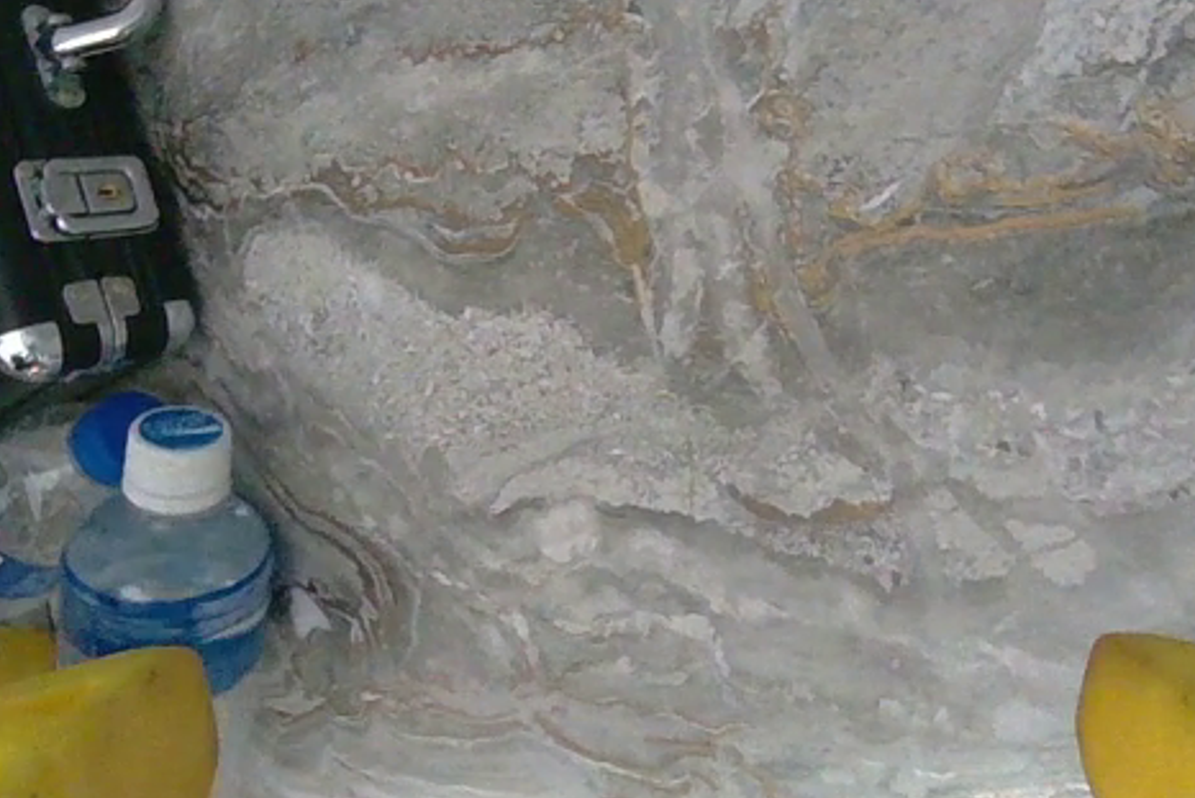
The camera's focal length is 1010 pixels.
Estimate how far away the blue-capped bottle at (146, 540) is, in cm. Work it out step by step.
Actual span ≈ 6.4 cm
Edge pixels: (78, 531), (271, 558)
Apparent span = √((271 − 78)² + (558 − 531)²) = 195 px
Depth = focal length × actual span / apparent span = 1010 × 6.4 / 195 = 33.1 cm
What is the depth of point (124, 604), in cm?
30.0
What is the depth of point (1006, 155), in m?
0.184
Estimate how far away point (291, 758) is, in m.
0.369
